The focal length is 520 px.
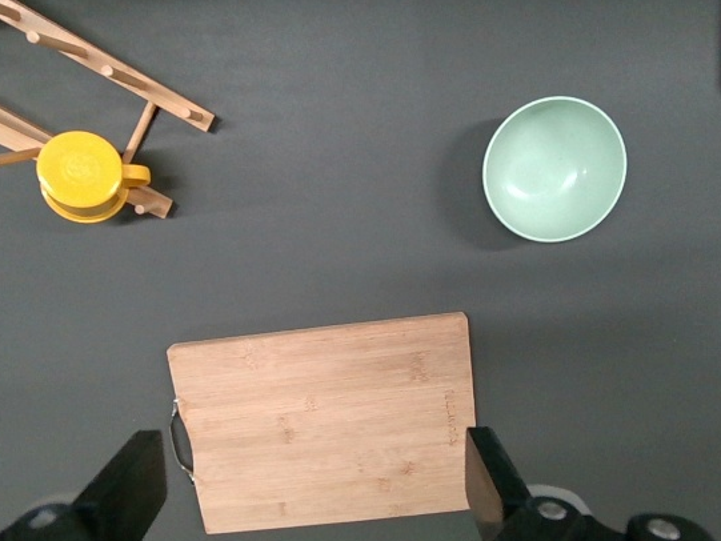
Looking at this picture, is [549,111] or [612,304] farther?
[612,304]

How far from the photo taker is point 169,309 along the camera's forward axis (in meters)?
0.564

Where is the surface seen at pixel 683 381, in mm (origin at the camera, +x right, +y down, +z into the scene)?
(365, 126, 589)

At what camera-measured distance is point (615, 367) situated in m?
0.584

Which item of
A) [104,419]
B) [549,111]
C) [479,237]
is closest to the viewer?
[549,111]

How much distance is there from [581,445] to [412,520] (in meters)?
0.218

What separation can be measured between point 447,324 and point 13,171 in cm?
48.7

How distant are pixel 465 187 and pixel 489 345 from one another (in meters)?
0.177

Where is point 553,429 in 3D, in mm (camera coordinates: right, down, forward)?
(223, 184, 599)

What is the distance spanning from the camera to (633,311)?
57.0 cm

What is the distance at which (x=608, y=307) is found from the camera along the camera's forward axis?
569 millimetres

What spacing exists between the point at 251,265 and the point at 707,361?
51.9cm

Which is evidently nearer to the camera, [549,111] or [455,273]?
[549,111]

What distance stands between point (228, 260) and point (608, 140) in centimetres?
39.7

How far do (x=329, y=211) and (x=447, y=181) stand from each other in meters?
0.126

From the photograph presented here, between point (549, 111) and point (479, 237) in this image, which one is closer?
point (549, 111)

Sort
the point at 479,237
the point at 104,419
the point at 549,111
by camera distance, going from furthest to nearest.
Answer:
the point at 104,419
the point at 479,237
the point at 549,111

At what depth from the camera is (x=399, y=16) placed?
50.4cm

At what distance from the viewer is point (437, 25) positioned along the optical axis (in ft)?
1.660

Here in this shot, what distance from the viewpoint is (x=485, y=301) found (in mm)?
566

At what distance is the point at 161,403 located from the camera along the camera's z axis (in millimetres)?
588

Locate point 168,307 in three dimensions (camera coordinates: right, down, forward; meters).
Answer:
(-0.212, 0.040, 0.564)

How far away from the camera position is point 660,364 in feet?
1.916
